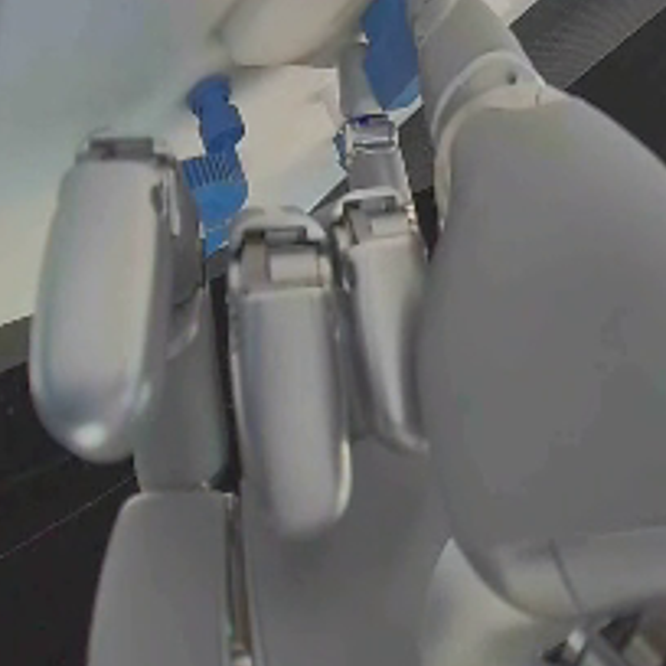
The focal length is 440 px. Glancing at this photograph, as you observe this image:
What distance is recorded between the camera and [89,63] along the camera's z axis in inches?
3.52

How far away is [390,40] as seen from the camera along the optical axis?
10.8 centimetres

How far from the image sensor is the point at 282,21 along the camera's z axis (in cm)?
10.3

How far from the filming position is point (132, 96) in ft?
0.36

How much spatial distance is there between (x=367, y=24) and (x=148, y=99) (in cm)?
6.6

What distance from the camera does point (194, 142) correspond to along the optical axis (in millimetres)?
150

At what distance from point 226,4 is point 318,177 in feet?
0.59

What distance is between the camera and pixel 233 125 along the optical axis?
125 millimetres

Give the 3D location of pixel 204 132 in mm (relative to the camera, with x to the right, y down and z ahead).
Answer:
(-41, -45, 127)

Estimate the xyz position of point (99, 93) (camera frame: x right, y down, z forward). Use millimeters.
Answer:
(-62, -43, 101)

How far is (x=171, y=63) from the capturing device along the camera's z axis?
106 millimetres

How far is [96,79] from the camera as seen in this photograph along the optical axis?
0.10 m

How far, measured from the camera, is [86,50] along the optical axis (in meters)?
0.09

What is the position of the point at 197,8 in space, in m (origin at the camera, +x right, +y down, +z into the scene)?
(-0.036, -0.058, 0.092)
